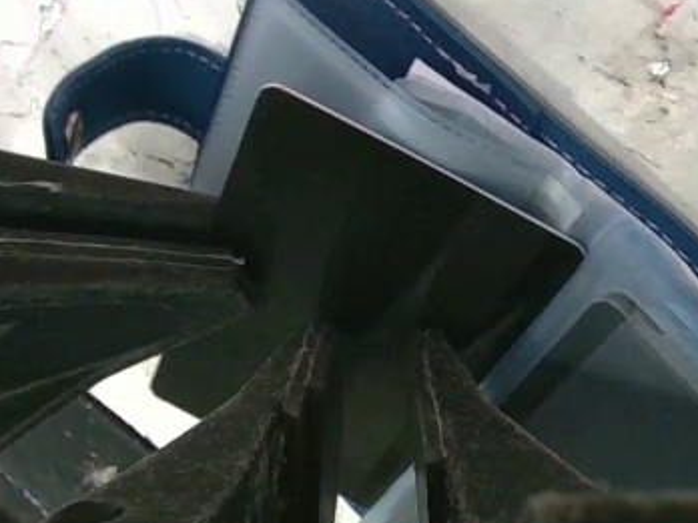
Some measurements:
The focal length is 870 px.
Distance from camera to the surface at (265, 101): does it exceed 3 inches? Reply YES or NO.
YES
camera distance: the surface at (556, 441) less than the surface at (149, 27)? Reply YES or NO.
YES
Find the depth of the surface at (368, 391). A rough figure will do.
around 6 inches
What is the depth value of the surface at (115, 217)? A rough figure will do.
around 5 inches
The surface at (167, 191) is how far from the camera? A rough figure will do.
around 6 inches
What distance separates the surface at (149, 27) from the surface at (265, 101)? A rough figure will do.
around 3 inches
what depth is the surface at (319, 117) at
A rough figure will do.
around 5 inches
